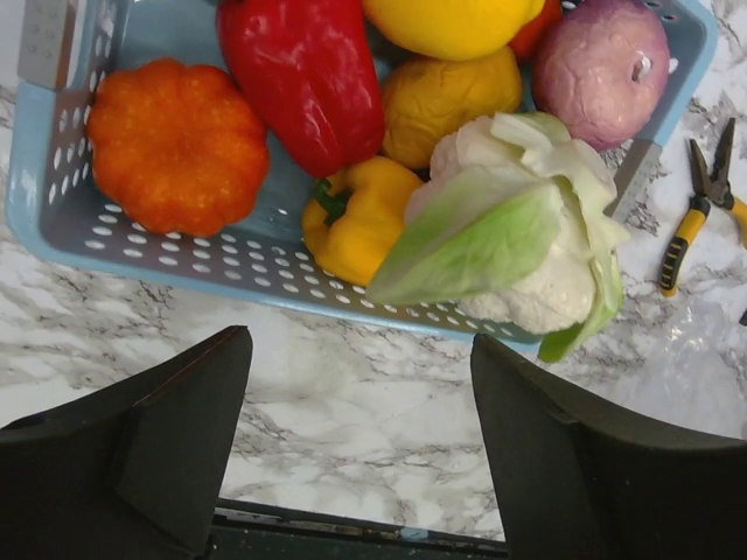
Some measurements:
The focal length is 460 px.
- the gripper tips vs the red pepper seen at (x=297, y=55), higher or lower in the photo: lower
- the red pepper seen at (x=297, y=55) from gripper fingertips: 5.0 inches
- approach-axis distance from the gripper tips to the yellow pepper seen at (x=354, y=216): 3.8 inches
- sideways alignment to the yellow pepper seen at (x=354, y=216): left by 0.2 inches
